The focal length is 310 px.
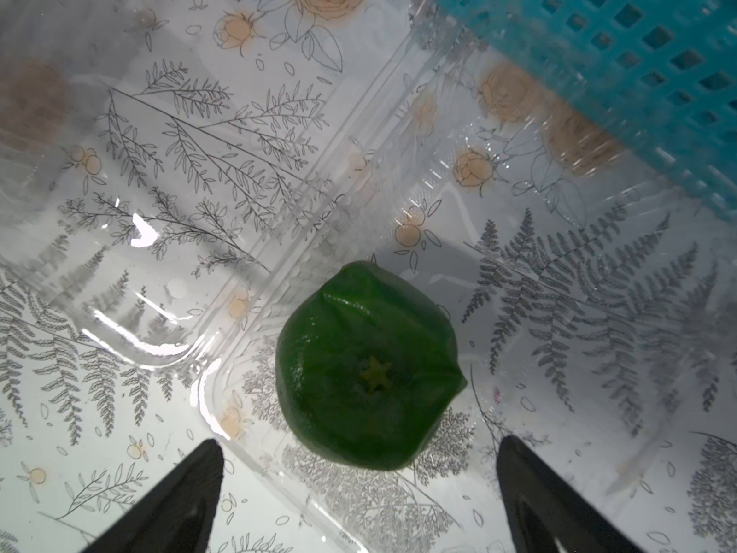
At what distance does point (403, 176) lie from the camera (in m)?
0.159

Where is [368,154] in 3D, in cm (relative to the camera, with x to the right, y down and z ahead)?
(0.0, -5.8, 15.9)

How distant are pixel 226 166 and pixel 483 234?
137mm

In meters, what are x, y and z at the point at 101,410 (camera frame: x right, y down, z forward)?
(-0.144, 0.067, 0.159)

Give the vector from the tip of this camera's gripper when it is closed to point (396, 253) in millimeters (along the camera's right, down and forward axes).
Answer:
(17, -62, 64)

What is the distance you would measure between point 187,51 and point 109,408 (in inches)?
7.15

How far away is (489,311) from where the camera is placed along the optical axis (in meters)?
0.158

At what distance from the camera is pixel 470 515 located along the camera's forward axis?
158mm

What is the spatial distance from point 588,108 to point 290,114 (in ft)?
0.486

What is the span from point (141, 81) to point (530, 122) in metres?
0.203

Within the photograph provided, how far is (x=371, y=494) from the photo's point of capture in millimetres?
158

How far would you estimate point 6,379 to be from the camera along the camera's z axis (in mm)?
159

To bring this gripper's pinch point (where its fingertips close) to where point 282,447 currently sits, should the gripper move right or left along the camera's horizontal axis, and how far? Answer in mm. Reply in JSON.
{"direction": "left", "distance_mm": 42}

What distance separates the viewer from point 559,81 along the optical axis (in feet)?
0.512

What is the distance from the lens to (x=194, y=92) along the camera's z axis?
0.160m

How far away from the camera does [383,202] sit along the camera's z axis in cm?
15.9

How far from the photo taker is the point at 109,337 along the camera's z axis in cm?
15.9

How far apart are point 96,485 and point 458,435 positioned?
194 millimetres

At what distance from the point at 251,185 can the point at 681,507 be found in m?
0.263

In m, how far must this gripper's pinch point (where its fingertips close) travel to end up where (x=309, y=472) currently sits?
0.082

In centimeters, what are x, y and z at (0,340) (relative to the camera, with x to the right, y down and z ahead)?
(-20.0, 3.2, 15.9)

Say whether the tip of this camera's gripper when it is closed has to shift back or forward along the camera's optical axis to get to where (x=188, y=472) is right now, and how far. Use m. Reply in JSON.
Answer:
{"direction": "back", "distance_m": 0.018}
